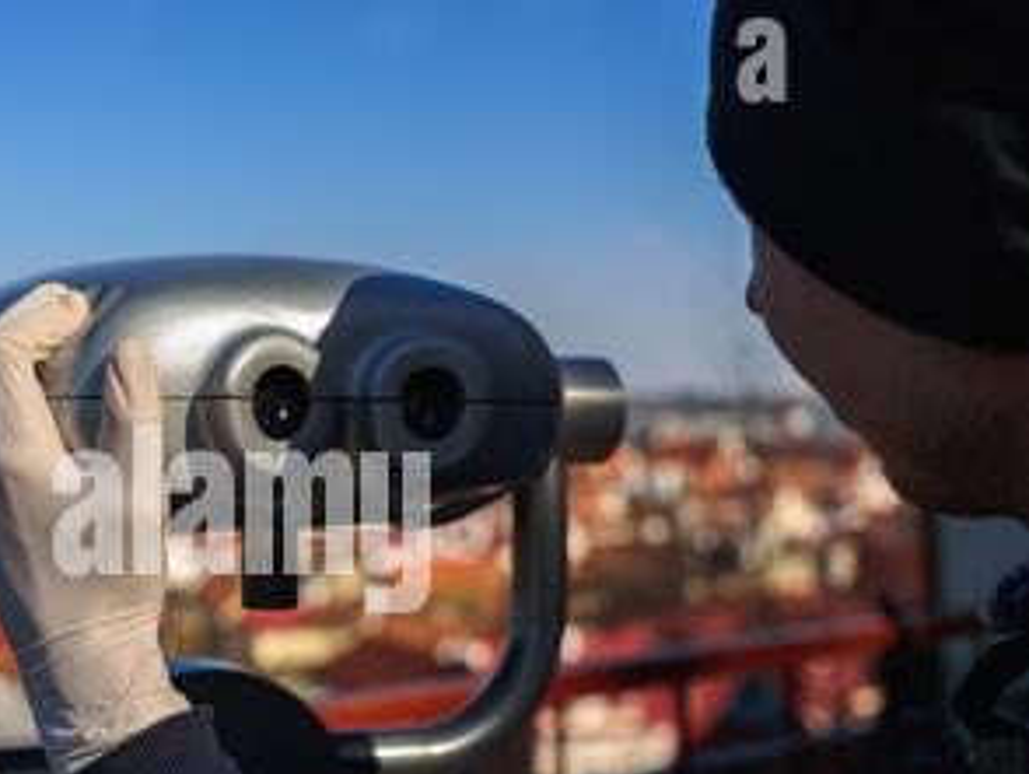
how far between point (915, 246) and the white latex glove at pixel (22, 516)
In centimeters, please. No need to be exact. ~44 centimeters
Work out whether the binocular handle at pixel (29, 765) or point (848, 215) is the more distant one. the binocular handle at pixel (29, 765)
Need depth of the tourist binoculars at pixel (225, 408) from the camera. In centimeters, please. No need to be exact. ~123 centimeters
